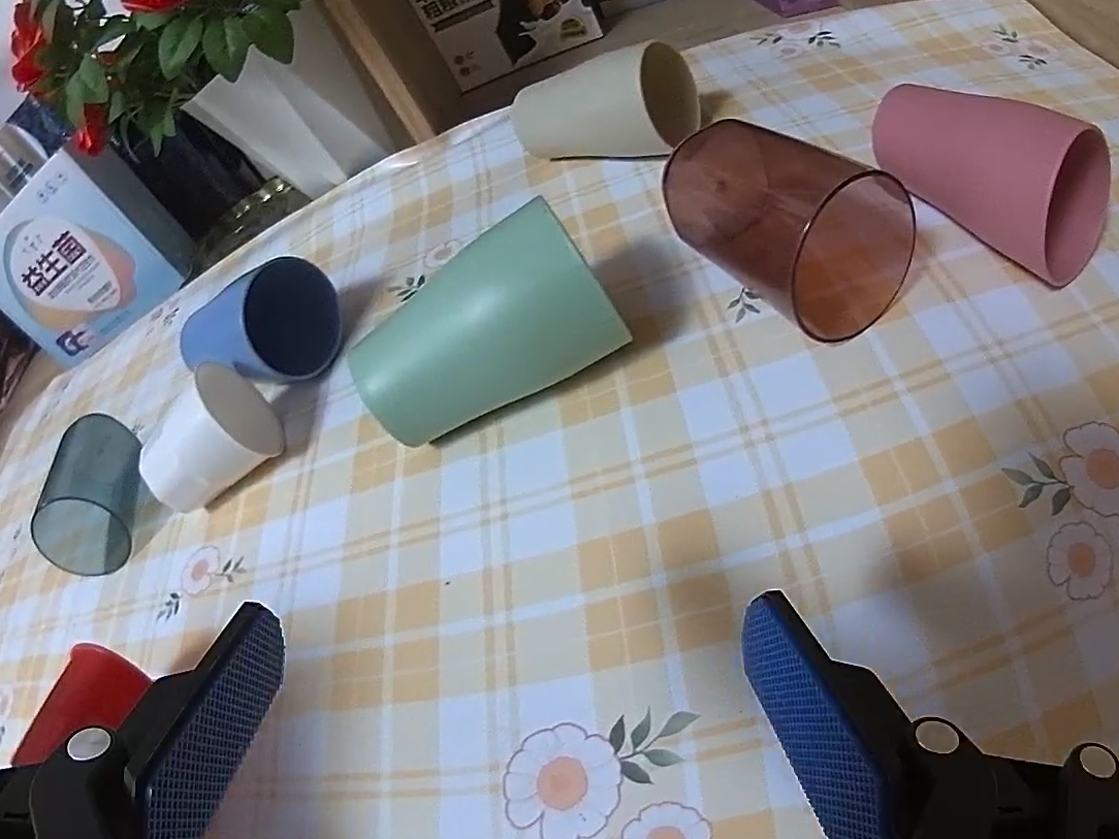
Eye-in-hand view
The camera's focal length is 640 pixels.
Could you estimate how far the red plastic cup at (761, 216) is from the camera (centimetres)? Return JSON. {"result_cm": 20.5}
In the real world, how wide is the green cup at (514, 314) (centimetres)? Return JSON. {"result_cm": 6.1}
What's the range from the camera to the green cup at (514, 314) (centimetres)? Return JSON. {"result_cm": 23.5}
